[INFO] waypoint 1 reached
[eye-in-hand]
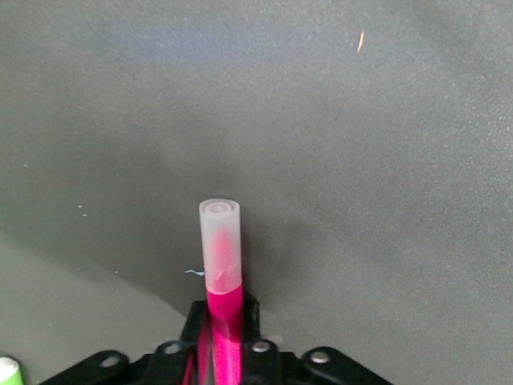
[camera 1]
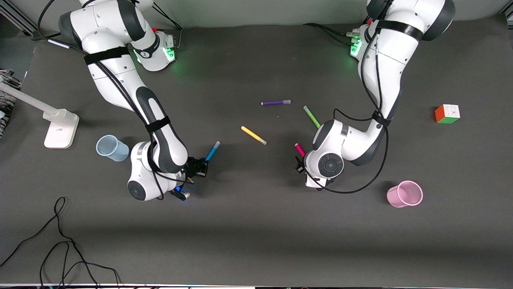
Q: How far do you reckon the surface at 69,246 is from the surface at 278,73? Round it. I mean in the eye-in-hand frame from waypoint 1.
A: Roughly 5 inches
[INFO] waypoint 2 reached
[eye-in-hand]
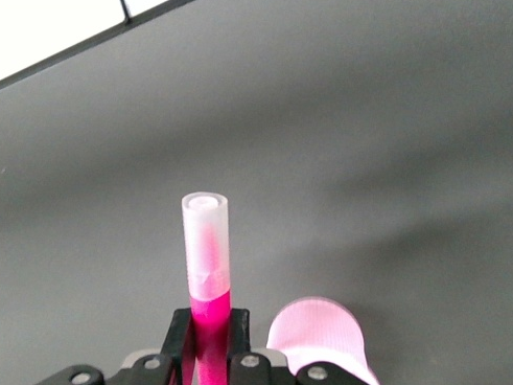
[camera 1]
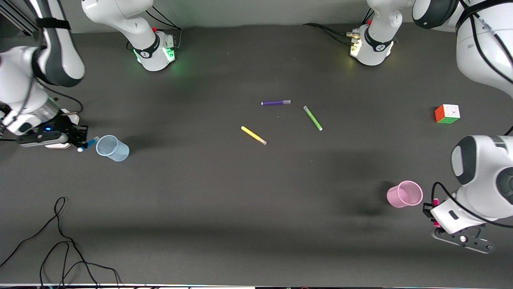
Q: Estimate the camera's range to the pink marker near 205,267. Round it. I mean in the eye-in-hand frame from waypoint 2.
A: Roughly 5 inches
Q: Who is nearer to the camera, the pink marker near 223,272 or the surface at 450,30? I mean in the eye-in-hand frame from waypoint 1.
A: The surface at 450,30
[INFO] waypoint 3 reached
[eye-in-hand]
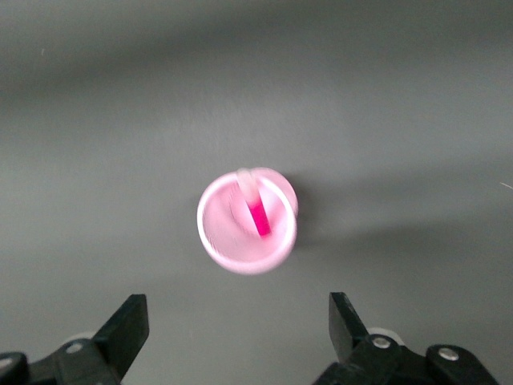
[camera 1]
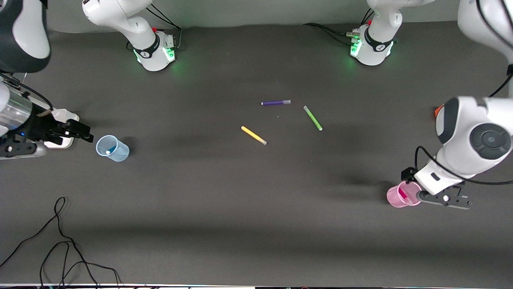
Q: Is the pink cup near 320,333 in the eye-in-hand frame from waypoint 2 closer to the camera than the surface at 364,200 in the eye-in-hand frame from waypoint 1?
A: No
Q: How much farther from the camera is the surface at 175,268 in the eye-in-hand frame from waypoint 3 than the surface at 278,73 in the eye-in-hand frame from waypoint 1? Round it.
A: 11 inches
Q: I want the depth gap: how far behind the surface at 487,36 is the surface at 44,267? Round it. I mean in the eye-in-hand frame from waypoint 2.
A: Roughly 3 inches
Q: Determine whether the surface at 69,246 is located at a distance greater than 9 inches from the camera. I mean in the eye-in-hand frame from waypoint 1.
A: No
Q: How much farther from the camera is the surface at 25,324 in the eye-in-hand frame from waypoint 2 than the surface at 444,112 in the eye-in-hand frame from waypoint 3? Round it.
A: 3 inches
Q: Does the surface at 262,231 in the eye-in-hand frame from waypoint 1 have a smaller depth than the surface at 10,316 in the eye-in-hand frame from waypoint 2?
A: Yes
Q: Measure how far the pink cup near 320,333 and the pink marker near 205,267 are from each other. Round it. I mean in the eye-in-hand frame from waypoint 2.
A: Roughly 7 inches
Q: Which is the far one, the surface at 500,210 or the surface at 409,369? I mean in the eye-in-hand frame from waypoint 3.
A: The surface at 500,210
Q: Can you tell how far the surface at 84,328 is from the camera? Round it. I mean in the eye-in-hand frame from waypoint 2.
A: Roughly 15 inches
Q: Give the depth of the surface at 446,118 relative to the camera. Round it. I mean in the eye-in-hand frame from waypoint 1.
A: Roughly 4 inches
